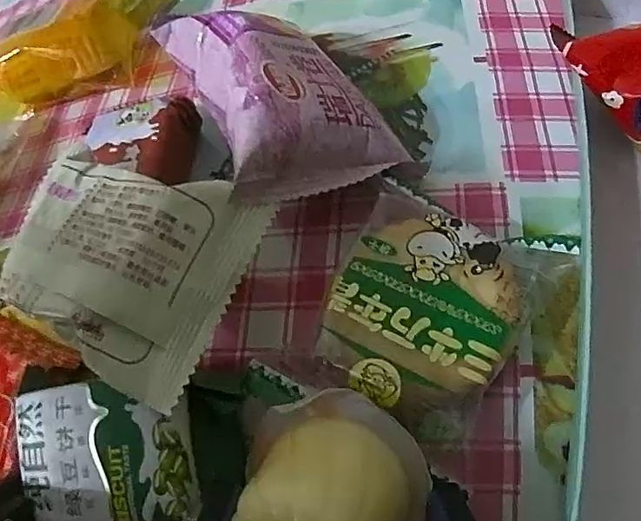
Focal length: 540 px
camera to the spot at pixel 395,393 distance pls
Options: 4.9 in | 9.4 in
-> 4.9 in
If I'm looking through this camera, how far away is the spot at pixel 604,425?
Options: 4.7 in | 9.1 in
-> 4.7 in
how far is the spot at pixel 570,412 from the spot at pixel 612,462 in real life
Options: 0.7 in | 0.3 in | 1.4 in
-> 0.7 in
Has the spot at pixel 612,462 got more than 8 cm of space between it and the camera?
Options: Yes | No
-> Yes
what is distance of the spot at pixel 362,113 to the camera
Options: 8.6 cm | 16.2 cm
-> 16.2 cm
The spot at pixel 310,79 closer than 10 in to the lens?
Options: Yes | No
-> Yes
